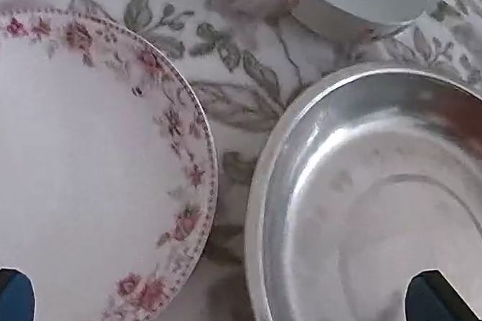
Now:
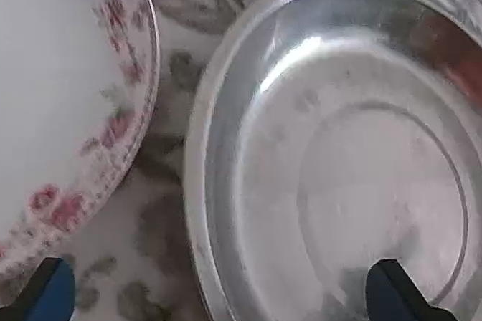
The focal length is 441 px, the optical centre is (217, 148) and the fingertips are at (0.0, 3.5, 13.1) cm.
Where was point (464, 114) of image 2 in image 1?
out of view
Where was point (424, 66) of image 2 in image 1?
[444, 134]
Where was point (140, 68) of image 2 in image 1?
[200, 171]
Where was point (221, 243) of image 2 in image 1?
[279, 309]
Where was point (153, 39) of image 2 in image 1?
[209, 146]
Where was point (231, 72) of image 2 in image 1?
[277, 166]
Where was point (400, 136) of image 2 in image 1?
[427, 201]
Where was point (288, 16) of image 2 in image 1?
[321, 110]
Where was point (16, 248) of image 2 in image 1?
out of view
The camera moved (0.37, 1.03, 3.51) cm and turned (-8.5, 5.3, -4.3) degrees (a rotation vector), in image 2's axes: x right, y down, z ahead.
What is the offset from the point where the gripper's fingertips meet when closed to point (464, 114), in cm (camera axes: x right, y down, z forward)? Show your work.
Match in image 1: out of view, so can't triangulate
Depth ≈ 24.7 cm
Right of the camera ≈ 15.6 cm
Down from the camera ≈ -2.2 cm
From the fingertips = (right, down, depth) − fingertips = (15.6, -2.2, 24.7) − (0.0, 3.5, 13.1) = (15.6, -5.7, 11.6) cm
Between the fingers? no
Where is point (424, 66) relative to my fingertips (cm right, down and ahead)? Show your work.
Match in image 1: (444, 134)
Lens distortion: too large to triangulate
Depth ≈ 24.1 cm
Right of the camera ≈ 12.4 cm
Down from the camera ≈ -4.9 cm
From the fingertips = (right, down, depth) − fingertips = (12.4, -4.9, 24.1) − (0.0, 3.5, 13.1) = (12.4, -8.4, 11.0) cm
Between the fingers? no
